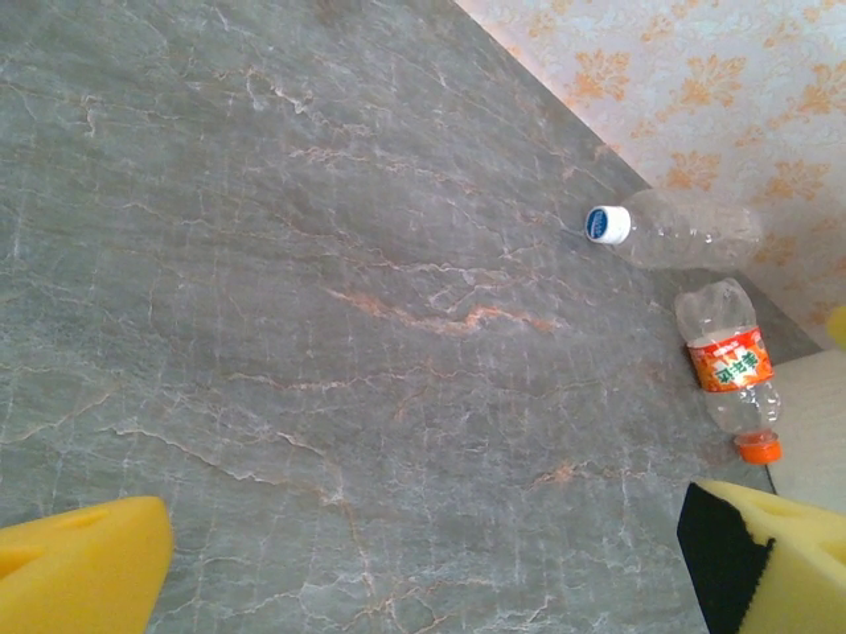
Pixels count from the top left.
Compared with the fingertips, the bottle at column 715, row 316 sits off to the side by nine inches right.
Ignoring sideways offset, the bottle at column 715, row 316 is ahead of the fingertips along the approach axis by twelve inches.
